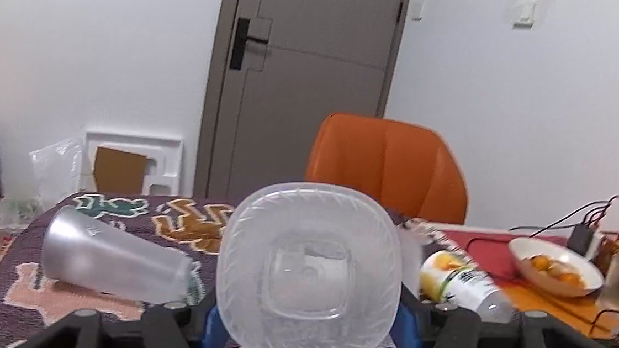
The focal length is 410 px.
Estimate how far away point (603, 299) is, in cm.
56.0
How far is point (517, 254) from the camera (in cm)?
65.5
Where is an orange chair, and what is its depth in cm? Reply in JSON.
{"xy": [389, 170], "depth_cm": 103.9}
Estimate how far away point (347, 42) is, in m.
1.795
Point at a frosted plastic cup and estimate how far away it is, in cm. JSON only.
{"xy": [308, 272], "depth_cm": 11.7}
